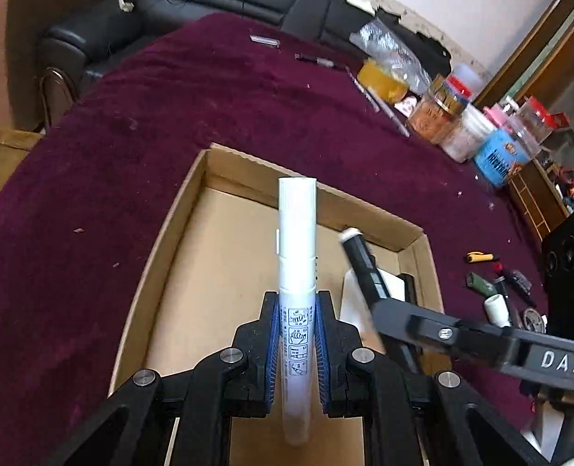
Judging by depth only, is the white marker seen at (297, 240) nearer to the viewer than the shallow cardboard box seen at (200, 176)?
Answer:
Yes
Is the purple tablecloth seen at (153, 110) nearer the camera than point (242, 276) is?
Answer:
No
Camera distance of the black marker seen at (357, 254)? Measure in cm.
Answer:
14.6 cm
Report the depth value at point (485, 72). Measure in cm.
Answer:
132.9 cm
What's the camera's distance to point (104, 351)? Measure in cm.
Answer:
12.0 cm
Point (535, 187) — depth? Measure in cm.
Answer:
86.8 cm
